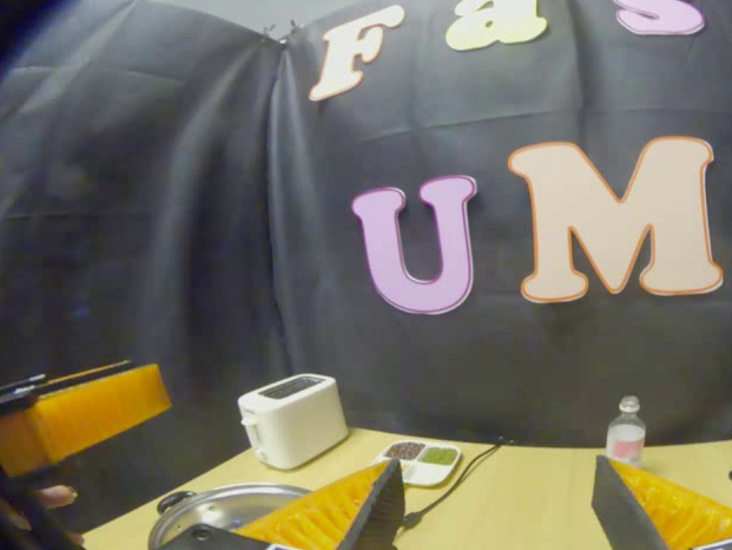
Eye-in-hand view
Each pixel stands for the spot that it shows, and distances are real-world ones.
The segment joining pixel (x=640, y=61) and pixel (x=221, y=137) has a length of 0.960 metres.
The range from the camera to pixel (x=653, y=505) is 0.072 metres.
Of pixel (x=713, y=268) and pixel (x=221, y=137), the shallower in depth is pixel (x=713, y=268).
